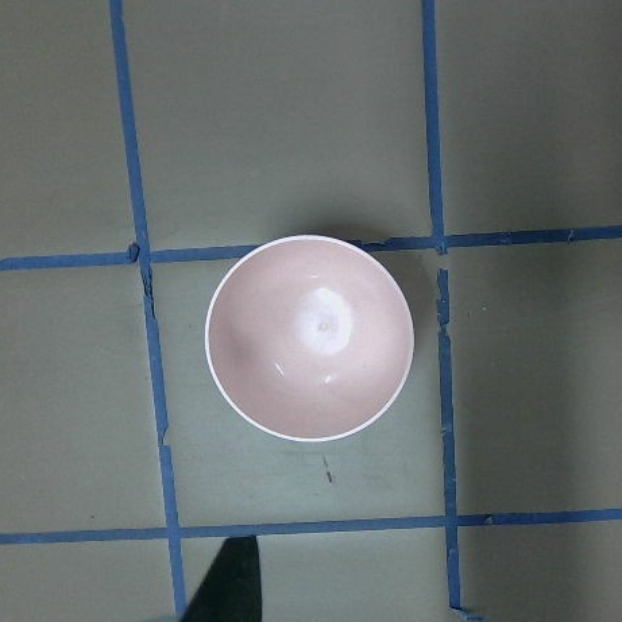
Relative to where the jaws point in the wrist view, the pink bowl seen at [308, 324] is two centimetres up.
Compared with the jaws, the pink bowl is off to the left.
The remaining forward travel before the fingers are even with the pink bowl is thirty-five centimetres.
